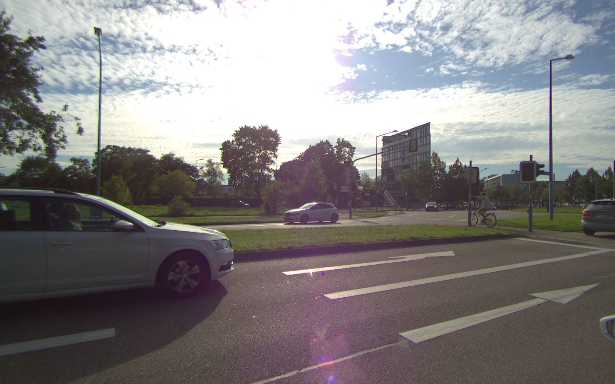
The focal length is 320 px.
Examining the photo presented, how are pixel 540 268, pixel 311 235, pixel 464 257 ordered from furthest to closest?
pixel 311 235
pixel 464 257
pixel 540 268

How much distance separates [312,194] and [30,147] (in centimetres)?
2645

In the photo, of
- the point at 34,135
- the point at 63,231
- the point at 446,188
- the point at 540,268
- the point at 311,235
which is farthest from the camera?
the point at 446,188

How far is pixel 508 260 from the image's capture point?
739 cm

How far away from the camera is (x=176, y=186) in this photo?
74580 millimetres

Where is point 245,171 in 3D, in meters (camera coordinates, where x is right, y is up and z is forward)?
(-15.23, 5.30, 74.88)

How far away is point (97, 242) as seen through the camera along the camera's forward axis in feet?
13.0

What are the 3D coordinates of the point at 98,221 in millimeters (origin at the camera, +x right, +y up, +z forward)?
(-2680, -331, 3996)

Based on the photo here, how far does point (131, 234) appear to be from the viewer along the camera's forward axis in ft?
13.7

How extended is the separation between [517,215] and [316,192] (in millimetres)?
21973

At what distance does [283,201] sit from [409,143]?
14.4 metres

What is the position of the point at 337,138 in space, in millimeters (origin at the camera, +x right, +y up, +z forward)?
(6414, 12722, 74587)

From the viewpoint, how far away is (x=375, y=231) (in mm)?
11330

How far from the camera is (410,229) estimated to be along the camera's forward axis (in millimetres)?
12068

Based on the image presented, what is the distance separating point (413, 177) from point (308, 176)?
36641 mm

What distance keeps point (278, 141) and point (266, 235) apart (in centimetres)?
7167

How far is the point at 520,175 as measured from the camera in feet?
48.9

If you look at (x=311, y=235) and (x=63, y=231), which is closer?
(x=63, y=231)

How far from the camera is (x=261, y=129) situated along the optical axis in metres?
77.8

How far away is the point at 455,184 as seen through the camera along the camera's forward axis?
3083 inches

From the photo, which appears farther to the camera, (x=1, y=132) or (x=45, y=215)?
(x=1, y=132)

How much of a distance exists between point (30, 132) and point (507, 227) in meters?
26.0

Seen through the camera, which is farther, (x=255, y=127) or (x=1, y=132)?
(x=255, y=127)
